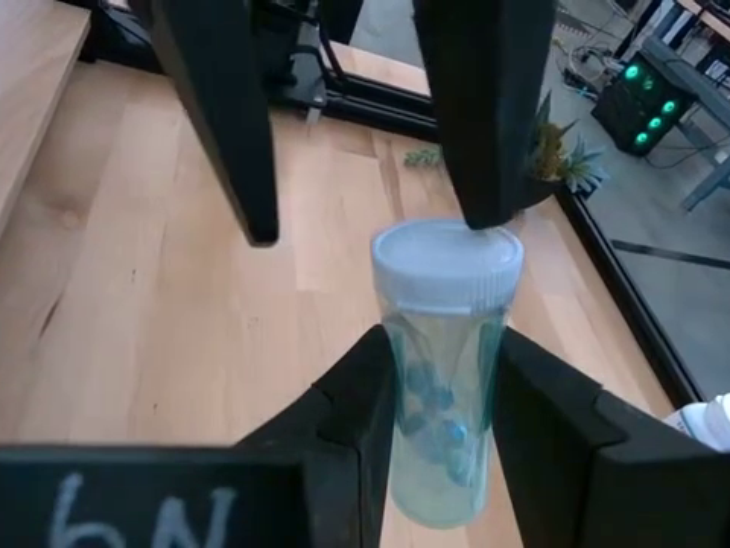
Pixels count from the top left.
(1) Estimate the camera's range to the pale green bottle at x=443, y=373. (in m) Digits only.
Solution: 0.09
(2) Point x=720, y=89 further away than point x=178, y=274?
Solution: Yes
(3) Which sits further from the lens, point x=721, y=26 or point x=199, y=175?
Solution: point x=721, y=26
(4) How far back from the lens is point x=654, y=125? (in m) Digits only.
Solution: 3.00
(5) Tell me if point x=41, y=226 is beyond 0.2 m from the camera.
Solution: Yes
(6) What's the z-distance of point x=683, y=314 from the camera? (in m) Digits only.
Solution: 2.14
